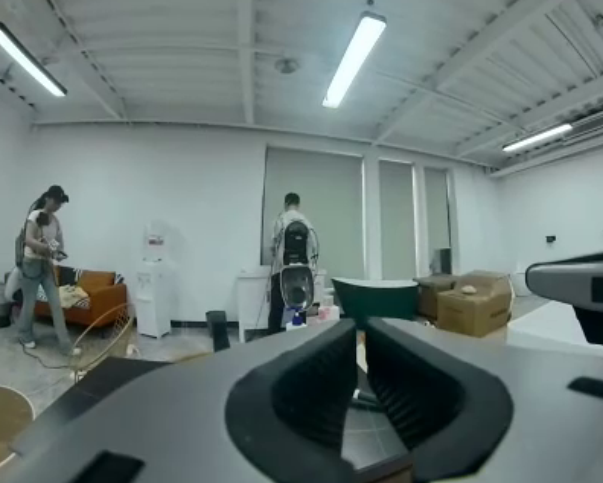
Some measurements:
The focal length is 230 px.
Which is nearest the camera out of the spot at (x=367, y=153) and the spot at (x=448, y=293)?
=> spot at (x=448, y=293)
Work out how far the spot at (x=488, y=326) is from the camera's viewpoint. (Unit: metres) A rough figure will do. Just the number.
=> 2.0
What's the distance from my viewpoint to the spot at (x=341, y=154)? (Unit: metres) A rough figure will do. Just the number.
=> 3.4
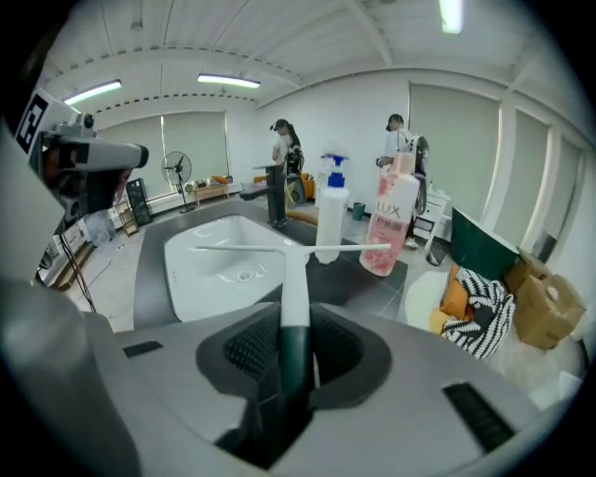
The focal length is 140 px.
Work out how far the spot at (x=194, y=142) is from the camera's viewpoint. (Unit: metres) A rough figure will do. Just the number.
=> 2.8
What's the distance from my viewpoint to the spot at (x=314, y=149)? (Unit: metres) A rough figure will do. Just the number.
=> 2.9
